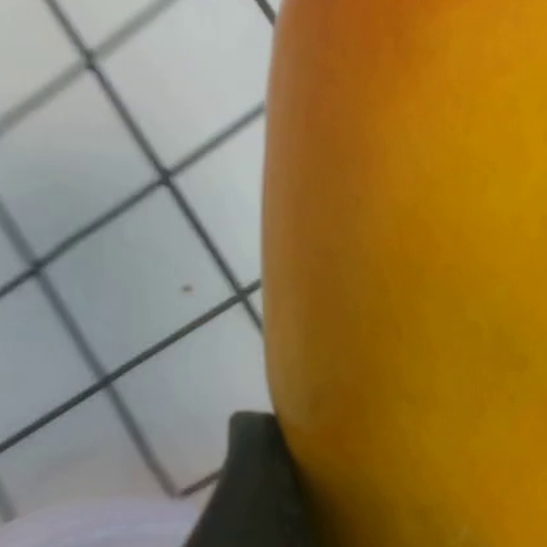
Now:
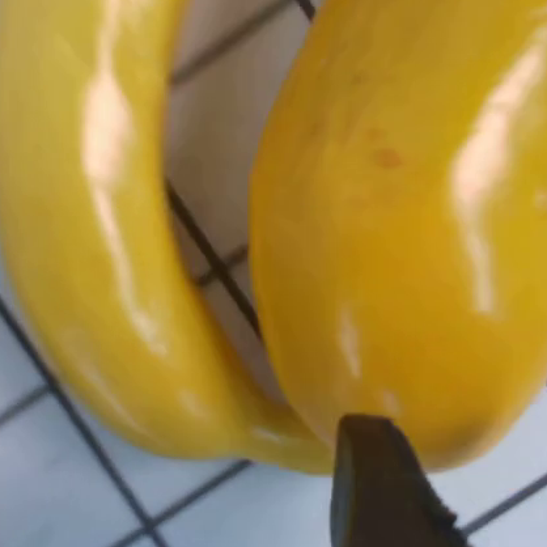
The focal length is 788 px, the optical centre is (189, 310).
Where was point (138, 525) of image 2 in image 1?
out of view
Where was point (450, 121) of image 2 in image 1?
out of view
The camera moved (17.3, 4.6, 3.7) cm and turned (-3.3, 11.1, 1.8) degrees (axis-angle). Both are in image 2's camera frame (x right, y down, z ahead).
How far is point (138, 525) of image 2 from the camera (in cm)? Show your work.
Match in image 1: out of view, so can't triangulate
Depth: about 18.3 cm
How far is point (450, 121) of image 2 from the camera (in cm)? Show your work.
Match in image 1: out of view, so can't triangulate
Depth: about 11.6 cm
